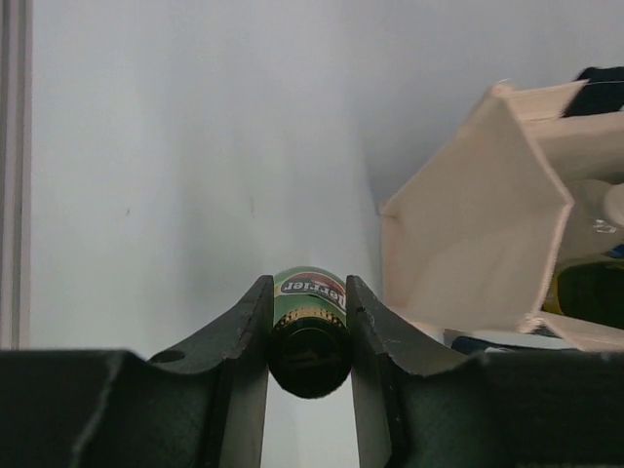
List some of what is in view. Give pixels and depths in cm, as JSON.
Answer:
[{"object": "green bottle", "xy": [311, 290], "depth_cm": 12.4}]

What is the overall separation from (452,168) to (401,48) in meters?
0.30

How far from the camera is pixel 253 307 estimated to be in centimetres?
10.4

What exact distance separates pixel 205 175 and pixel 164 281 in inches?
5.02

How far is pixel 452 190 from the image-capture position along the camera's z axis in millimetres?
288

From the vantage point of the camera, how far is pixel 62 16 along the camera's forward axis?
46.6cm

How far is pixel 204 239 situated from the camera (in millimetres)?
427

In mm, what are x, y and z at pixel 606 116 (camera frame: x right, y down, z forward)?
(187, -77, 242)

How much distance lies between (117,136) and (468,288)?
410 mm

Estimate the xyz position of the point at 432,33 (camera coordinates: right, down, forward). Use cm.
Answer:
(15.8, -27.5, 51.0)

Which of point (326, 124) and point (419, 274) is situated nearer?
point (419, 274)

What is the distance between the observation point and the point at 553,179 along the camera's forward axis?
19.8cm

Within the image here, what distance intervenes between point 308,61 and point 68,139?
0.30m

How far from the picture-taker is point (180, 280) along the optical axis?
0.41 metres

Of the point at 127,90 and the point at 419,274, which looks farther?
the point at 127,90

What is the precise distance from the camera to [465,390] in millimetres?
32

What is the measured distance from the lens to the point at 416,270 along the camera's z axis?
38.0cm

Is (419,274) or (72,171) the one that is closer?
(419,274)
